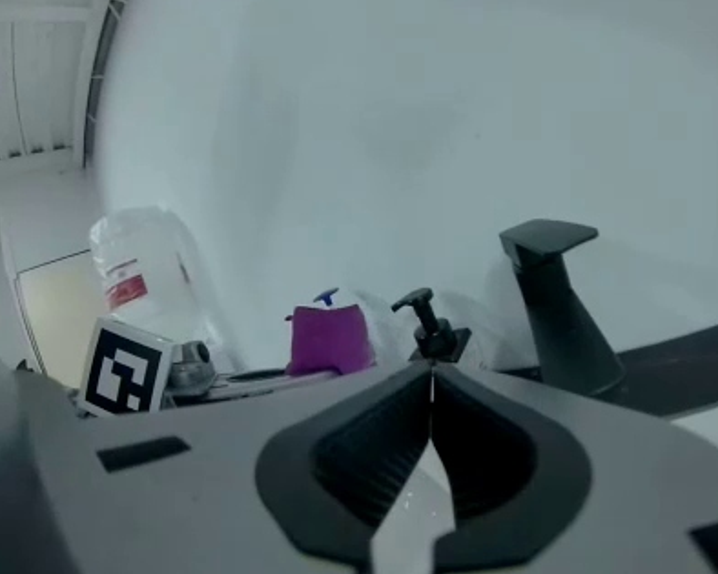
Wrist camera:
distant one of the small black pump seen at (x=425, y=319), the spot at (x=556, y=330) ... the small black pump seen at (x=425, y=319)
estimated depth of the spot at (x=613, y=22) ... 10 centimetres
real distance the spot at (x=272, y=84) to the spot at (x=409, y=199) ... 31 centimetres
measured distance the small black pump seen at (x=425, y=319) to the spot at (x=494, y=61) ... 30 centimetres
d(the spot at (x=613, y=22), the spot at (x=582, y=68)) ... 6 centimetres
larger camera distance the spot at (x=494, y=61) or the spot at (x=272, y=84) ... the spot at (x=272, y=84)
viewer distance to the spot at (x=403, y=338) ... 41 centimetres
